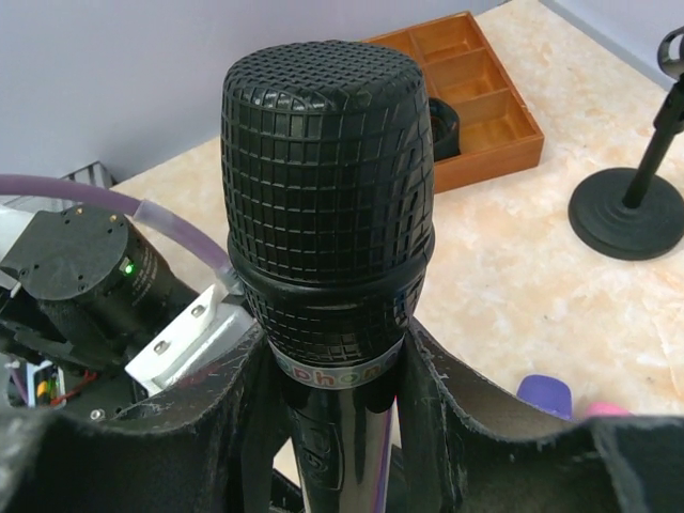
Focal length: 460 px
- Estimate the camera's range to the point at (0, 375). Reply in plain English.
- The point at (0, 375) sits about 542 millimetres away.
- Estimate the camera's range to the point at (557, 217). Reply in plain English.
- The point at (557, 217) sits about 499 millimetres away.
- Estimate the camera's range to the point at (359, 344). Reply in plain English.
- The point at (359, 344) sits about 100 millimetres away.
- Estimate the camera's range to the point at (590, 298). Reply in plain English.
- The point at (590, 298) sits about 446 millimetres away.
